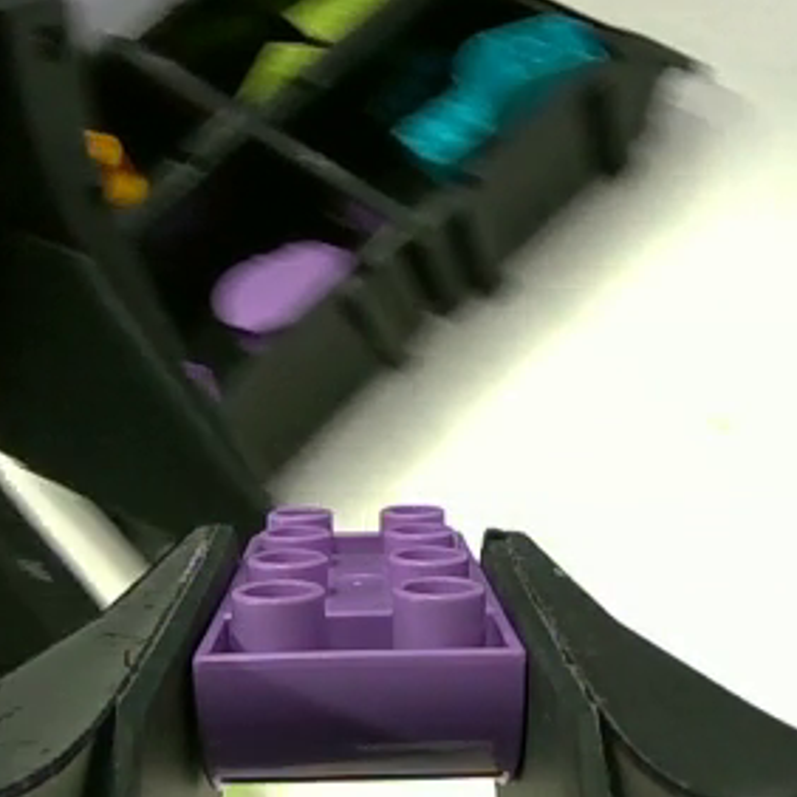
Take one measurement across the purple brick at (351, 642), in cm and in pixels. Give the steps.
Physical size ~ 3.1 cm
Edges: (201, 645), (518, 639)
Size in the image = sqrt((518 - 201)**2 + (645 - 639)**2) = 317 px
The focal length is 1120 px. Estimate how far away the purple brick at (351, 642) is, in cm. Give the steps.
Depth = focal length * physical size / size in the image = 1120 * 3.1 / 317 = 11.0 cm
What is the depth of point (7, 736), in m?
0.079
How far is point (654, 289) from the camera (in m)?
0.504
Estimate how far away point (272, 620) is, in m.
0.109
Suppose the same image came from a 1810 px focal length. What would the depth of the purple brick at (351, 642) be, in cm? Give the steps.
Depth = focal length * physical size / size in the image = 1810 * 3.1 / 317 = 17.7 cm
